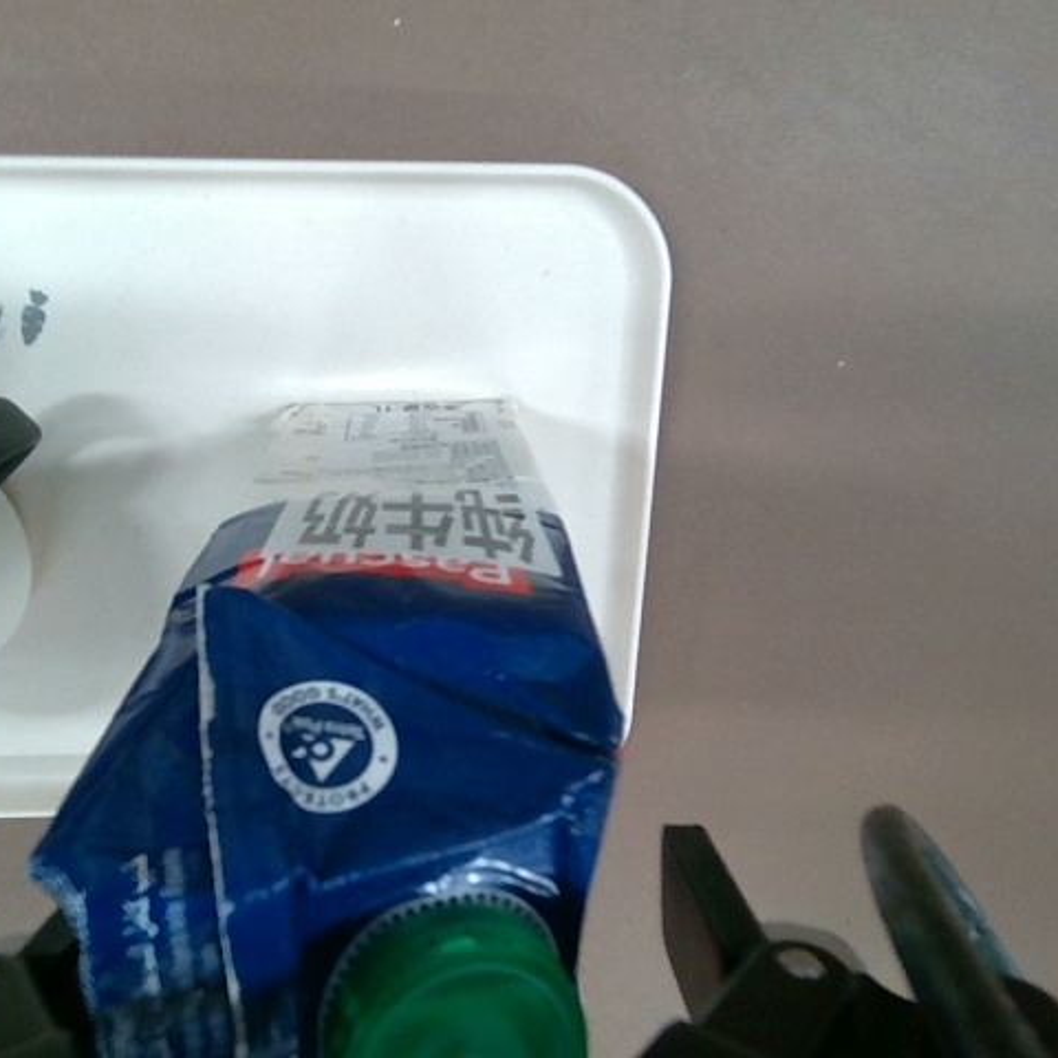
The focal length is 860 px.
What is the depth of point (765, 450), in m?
0.291
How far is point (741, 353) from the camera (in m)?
0.280
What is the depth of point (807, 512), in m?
0.301
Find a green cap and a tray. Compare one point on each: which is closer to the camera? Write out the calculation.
Green cap: pixel (437, 979), depth ≈ 9.2 cm
Tray: pixel (153, 303), depth ≈ 25.8 cm
Compare the depths: 9.2 < 25.8
Closer to the camera: green cap
